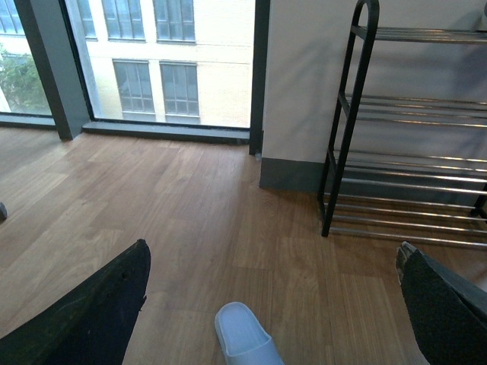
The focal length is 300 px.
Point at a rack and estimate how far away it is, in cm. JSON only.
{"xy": [467, 174], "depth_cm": 90.5}
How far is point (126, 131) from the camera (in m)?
1.472
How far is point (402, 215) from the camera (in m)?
0.941
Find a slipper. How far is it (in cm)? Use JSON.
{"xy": [246, 344], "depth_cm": 57.0}
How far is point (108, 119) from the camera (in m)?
1.579
